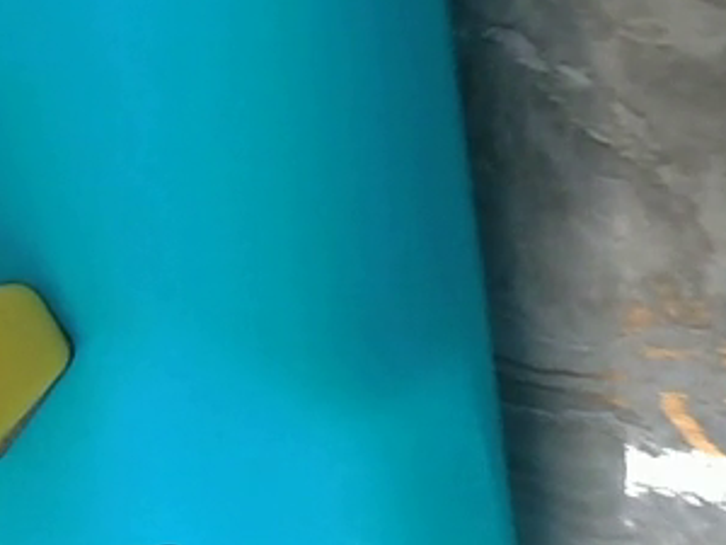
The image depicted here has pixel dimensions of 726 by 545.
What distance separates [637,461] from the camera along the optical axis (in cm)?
12.3

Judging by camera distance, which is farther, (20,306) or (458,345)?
(20,306)

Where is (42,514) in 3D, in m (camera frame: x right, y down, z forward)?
(-0.054, 0.041, 0.173)

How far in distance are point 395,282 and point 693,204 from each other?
3.7 cm

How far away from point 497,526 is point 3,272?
90 mm

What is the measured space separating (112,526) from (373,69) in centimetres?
9.3

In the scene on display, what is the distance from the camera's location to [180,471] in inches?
5.85

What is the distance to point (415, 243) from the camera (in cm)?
11.6

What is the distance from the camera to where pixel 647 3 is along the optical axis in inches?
4.11

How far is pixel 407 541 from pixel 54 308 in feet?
0.228

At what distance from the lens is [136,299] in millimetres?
145

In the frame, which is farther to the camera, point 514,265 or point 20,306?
point 20,306

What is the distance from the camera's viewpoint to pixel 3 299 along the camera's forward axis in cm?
15.4

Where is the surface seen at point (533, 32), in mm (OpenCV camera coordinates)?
(21, -30, 116)

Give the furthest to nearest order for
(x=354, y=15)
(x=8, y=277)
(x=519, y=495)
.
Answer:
(x=8, y=277)
(x=519, y=495)
(x=354, y=15)

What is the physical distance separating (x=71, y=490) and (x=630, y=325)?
0.324ft

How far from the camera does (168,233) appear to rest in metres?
0.136

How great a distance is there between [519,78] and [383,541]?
0.207ft

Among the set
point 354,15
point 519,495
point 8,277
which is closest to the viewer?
point 354,15

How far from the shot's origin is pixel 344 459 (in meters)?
0.126

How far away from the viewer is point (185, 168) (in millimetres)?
130

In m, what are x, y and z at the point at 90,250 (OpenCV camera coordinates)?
(-0.040, -0.003, 0.149)
